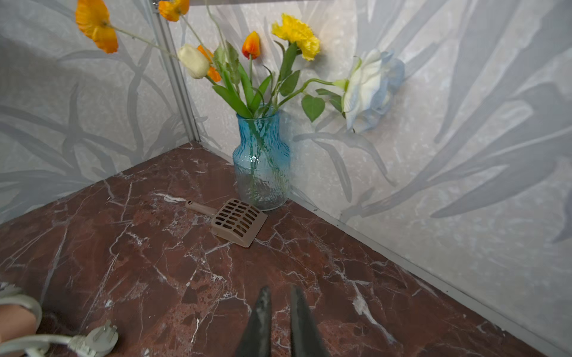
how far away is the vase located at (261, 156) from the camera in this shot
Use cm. 40.6 centimeters, roughly.
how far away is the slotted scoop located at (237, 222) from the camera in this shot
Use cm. 40.4 centimeters, roughly.
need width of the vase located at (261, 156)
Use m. It measures about 0.119 meters.
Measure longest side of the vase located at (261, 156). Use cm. I'd put the vase located at (261, 156) at 18.8 centimeters.
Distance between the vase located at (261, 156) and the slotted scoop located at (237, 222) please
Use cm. roughly 13.2 centimeters
